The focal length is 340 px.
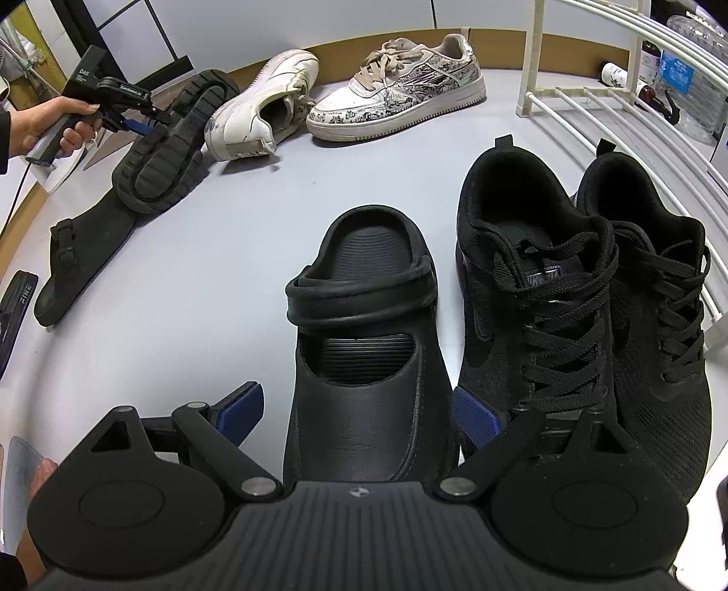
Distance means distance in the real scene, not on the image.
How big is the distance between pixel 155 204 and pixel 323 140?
0.920ft

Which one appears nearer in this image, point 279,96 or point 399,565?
point 399,565

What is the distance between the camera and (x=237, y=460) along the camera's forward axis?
6.3 centimetres

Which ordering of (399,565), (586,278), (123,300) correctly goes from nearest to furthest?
(399,565)
(586,278)
(123,300)

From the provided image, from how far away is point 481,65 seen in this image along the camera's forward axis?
52.3 cm

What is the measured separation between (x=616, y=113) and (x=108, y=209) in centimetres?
81.5

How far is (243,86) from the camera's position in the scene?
0.575m

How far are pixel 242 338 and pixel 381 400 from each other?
185 millimetres

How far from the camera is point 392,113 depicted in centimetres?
41.6

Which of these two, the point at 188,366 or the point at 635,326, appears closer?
the point at 635,326

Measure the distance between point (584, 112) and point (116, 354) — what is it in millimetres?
712

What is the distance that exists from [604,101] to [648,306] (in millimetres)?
542

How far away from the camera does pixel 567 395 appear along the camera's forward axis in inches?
6.46

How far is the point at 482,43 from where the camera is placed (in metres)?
0.475

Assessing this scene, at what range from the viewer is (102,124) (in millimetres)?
333

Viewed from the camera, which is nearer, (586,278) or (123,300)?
(586,278)

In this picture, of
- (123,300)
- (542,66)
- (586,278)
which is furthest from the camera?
(542,66)

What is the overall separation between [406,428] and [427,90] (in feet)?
1.474

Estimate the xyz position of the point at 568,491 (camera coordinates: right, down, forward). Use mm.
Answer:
(39, 34, 48)

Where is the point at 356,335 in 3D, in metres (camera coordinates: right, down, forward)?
(-0.003, 0.015, 0.192)

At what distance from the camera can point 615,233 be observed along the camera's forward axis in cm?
16.9

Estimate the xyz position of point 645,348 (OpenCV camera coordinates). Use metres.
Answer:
(0.183, 0.026, 0.160)

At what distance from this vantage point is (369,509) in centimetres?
5.0
